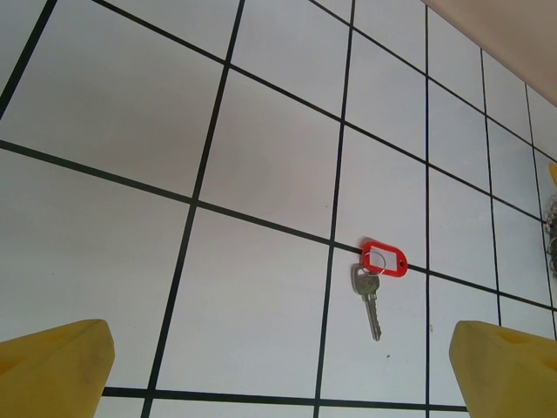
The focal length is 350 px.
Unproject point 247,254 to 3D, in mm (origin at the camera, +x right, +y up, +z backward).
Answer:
(-18, -26, -208)

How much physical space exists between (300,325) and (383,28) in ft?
0.94

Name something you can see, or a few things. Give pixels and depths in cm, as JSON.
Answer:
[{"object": "red plastic tag", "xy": [385, 258], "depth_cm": 26.1}, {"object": "key", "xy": [370, 297], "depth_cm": 24.6}]

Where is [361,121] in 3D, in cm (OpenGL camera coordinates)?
(7.0, 7.4, -28.4)

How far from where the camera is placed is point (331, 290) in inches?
9.11

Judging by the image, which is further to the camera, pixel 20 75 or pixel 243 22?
pixel 243 22

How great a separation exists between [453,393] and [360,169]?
19.0 cm

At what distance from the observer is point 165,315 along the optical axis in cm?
17.7

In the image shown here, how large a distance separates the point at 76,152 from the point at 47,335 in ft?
0.39

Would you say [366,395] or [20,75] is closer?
[20,75]

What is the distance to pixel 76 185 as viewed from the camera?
0.17m

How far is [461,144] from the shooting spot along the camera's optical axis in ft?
1.15

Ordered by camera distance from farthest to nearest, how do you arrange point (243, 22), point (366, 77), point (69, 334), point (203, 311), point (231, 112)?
point (366, 77) → point (243, 22) → point (231, 112) → point (203, 311) → point (69, 334)

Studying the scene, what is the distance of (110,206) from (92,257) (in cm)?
2.7

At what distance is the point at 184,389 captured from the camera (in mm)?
174

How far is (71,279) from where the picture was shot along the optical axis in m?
0.16

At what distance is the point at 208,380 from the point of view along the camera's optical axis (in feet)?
0.59

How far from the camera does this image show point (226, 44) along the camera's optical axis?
0.23 meters
